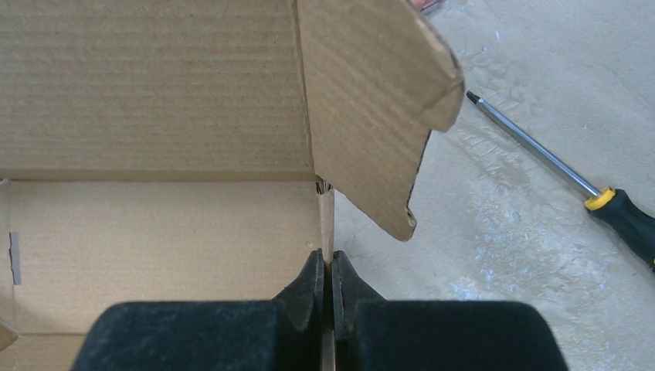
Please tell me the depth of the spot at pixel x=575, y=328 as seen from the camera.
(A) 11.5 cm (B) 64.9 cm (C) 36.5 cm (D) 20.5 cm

D

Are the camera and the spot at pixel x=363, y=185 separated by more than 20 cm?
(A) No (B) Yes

A

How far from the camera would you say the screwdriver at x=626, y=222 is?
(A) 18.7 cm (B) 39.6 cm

A

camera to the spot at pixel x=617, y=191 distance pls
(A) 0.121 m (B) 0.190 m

B

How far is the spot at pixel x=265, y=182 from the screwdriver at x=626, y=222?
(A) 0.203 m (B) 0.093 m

A

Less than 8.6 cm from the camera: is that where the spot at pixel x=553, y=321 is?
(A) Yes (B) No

B

